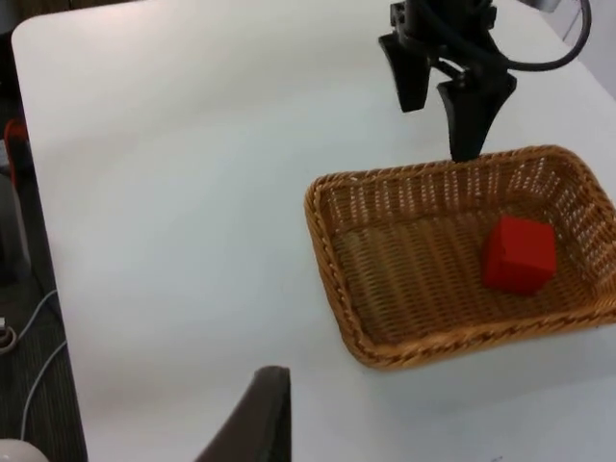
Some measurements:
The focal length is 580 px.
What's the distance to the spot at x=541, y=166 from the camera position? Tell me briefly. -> I'd say 613 millimetres.
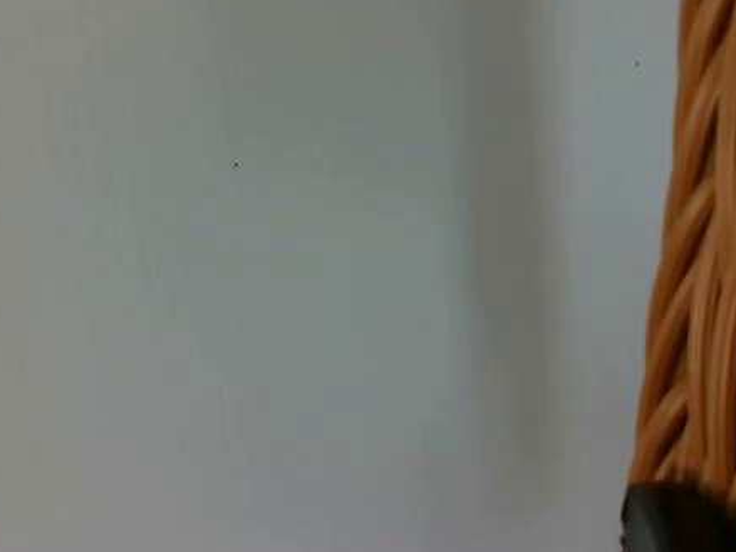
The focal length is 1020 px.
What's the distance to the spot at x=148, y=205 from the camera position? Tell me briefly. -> I'd say 274 millimetres.
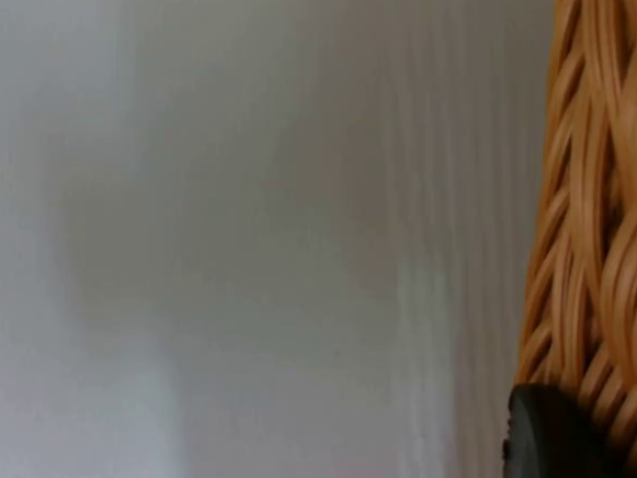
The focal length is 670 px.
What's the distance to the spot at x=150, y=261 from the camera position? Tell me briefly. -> I'd say 132 millimetres.
